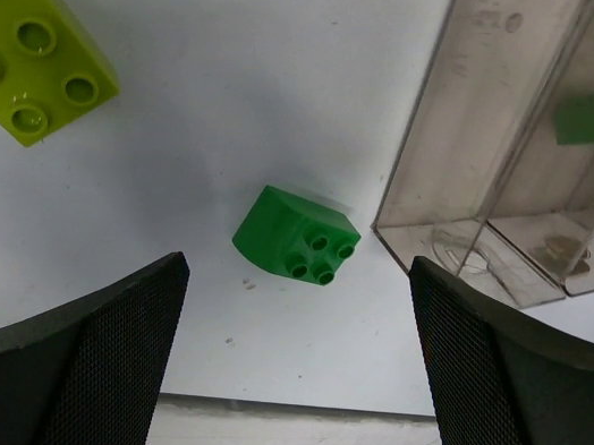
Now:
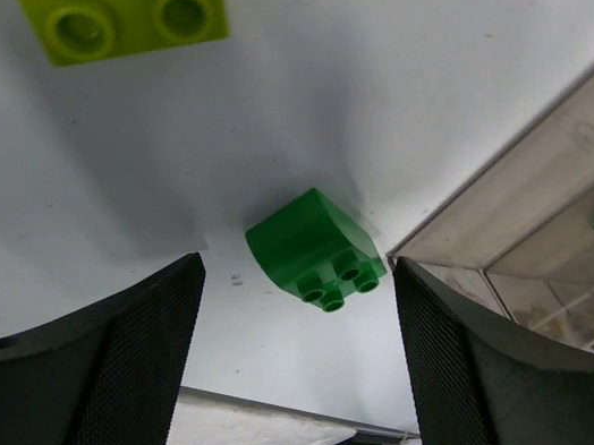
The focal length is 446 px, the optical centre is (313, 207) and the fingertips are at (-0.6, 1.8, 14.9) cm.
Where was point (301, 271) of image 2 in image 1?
[282, 254]
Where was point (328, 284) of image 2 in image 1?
[312, 261]
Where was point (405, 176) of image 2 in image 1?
[341, 153]
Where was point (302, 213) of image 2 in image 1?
[266, 209]
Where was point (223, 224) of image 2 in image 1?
[212, 236]
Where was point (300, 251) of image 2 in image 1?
[278, 240]
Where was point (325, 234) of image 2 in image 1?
[291, 220]
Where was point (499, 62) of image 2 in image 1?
[359, 38]
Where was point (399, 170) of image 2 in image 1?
[333, 150]
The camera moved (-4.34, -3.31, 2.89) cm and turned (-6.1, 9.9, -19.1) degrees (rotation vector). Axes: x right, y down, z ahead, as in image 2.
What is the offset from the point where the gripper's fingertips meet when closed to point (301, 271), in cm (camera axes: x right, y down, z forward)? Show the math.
Same point in image 1: (282, 254)
Lens distortion: small
Corrected for the turn = (282, 254) rotated by (6.1, -9.9, 19.1) degrees = (198, 182)
Parallax in x = 198 - 301 = -103 px
Pixels from centre = 198 - 313 = -115 px
Depth = (focal length * move right - pixels from centre * move ahead) / parallax = (446 * (-4.34) - (-115) * 2.89) / (-103) = (-1935.64 - (-332.35)) / (-103) = -1603.29 / (-103) = 15.6 cm
Right of the camera = (x - centre x) * depth / focal length = (301 - 313) * 15.6 / 446 = -0.4 cm
Down from the camera = (y - centre y) * depth / focal length = (271 - 207) * 15.6 / 446 = 2.2 cm
From the fingertips = (right, down, depth) - fingertips = (-0.4, 2.2, 15.6) - (-0.6, 1.8, 14.9) = (0.2, 0.4, 0.7) cm
Would closing now pinch that exact spot? yes
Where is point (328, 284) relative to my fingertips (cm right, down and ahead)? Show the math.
Same point in image 1: (312, 261)
Lens distortion: small
Corrected for the turn = (312, 261) rotated by (6.1, -9.9, 19.1) degrees = (226, 198)
Parallax in x = 226 - 328 = -102 px
Pixels from centre = 226 - 313 = -87 px
Depth = (focal length * move right - pixels from centre * move ahead) / parallax = (446 * (-4.34) - (-87) * 2.89) / (-102) = (-1935.64 - (-251.43)) / (-102) = -1684.21 / (-102) = 16.5 cm
Right of the camera = (x - centre x) * depth / focal length = (328 - 313) * 16.5 / 446 = 0.6 cm
Down from the camera = (y - centre y) * depth / focal length = (284 - 207) * 16.5 / 446 = 2.8 cm
From the fingertips = (right, down, depth) - fingertips = (0.6, 2.8, 16.5) - (-0.6, 1.8, 14.9) = (1.2, 1.0, 1.6) cm
Would closing now pinch that exact spot? no
